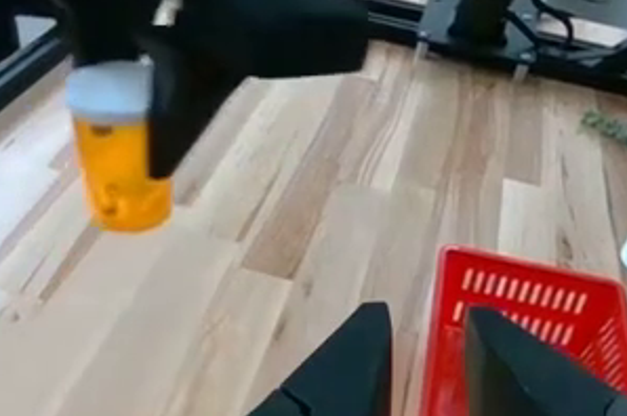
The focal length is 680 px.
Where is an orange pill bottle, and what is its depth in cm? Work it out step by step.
Location: (108, 89)
Opposite edges: (106, 64), (131, 230)
Size in the image = sqrt((131 - 106)^2 + (230 - 64)^2) = 168 px
True size: about 7.4 cm
Depth = focal length * true size / size in the image = 680 * 7.4 / 168 = 30.0 cm
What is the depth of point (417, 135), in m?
0.607
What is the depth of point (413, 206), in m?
0.529
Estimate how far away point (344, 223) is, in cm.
50.2
